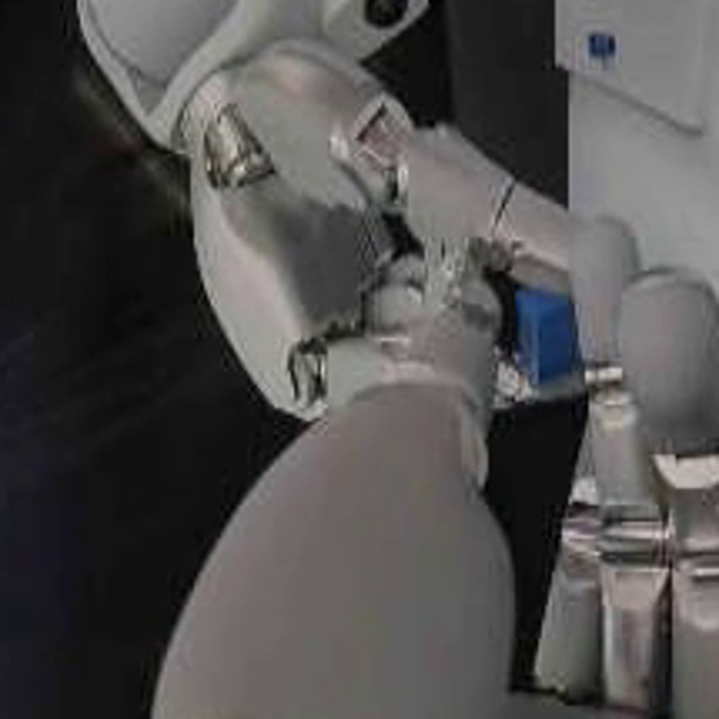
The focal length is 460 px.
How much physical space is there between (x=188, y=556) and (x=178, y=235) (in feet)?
3.356

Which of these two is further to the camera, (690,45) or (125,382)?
(125,382)

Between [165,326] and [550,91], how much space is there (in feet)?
4.421

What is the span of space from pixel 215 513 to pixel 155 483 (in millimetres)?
217

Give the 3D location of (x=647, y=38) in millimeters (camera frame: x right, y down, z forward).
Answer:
(133, -140, 182)

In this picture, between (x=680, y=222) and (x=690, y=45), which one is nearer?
(x=690, y=45)

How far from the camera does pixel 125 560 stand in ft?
2.880

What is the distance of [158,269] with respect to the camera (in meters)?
1.575

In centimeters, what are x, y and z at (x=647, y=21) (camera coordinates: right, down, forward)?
(13.0, -14.6, 17.9)

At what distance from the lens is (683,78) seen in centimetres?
16.7

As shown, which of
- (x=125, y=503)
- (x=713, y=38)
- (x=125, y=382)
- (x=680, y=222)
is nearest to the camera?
(x=713, y=38)

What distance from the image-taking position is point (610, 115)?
0.802 feet

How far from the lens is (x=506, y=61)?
0.393m

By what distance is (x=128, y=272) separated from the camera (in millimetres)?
1544

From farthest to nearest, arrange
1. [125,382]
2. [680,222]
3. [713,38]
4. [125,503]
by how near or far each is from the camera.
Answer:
[125,382] → [125,503] → [680,222] → [713,38]

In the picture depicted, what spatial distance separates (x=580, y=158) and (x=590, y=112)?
0.034 meters

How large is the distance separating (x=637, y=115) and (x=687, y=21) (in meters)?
0.068

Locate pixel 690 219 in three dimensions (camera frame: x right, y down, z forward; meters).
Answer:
(0.167, -0.067, 0.192)

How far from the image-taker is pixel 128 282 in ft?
5.070

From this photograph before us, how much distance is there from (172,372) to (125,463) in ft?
0.812

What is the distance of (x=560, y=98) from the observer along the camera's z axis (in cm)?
31.1

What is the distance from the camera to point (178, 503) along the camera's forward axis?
925 millimetres
